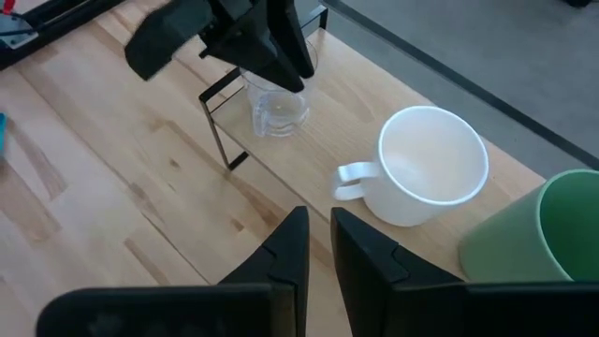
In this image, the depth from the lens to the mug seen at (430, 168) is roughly 27.6 cm.
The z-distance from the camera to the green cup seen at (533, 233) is 18.1 cm.
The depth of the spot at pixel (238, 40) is 20.8 cm.
